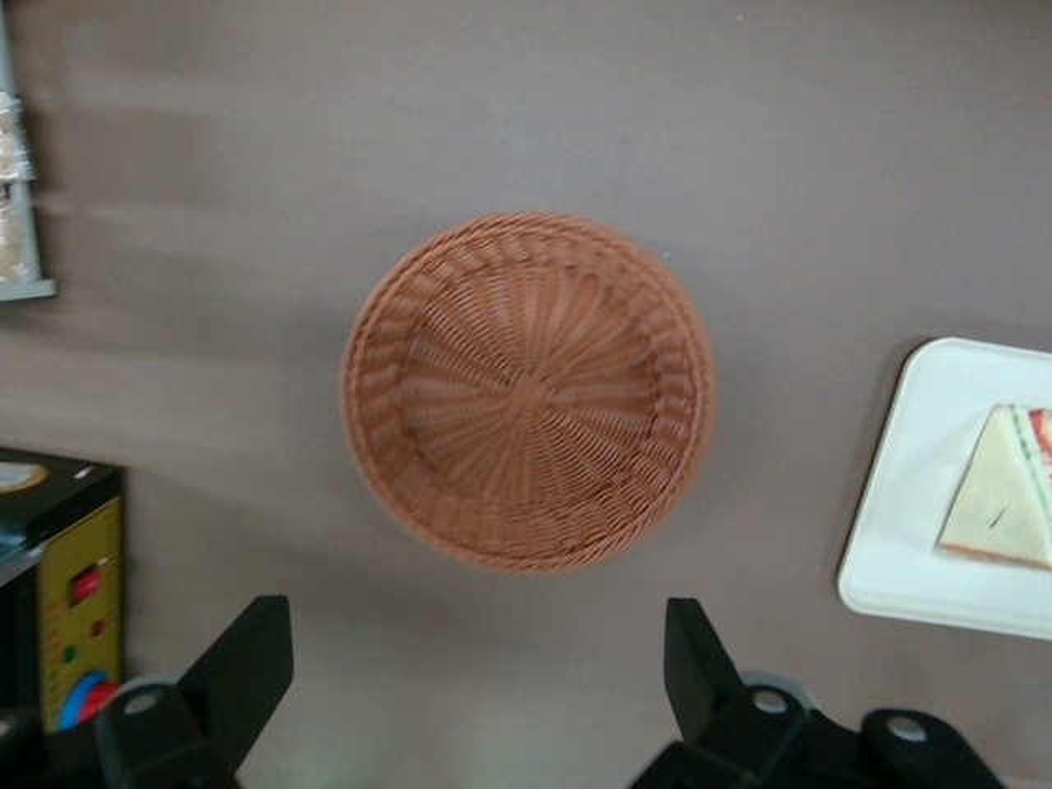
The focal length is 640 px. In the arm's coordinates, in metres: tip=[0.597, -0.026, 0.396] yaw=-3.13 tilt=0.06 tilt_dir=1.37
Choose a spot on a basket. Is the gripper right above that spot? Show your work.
Basket: at (526, 393)
Going straight down, the gripper lands at: (519, 362)
Offset right in the image ≈ 0.007 m
Offset up in the image ≈ -0.027 m
Image right, in the arm's axes = (cos(yaw), sin(yaw)) = (cos(-3.13), sin(-3.13)) = (-1.000, -0.012)
Image up, in the arm's axes = (-sin(yaw), cos(yaw)) = (0.012, -1.000)
Move = offset right × image right + offset up × image up = 0.007 × (-1.000, -0.012) + (-0.027) × (0.012, -1.000) = (-0.007, 0.027) m
Target = tip + move = (0.597, -0.026) + (-0.007, 0.027) = (0.590, 0.001) m
Distance to move = √((-0.007)² + 0.027²) = 0.028 m
Lined up (within 0.02 m)? 0.028 ≥ 0.02, so no
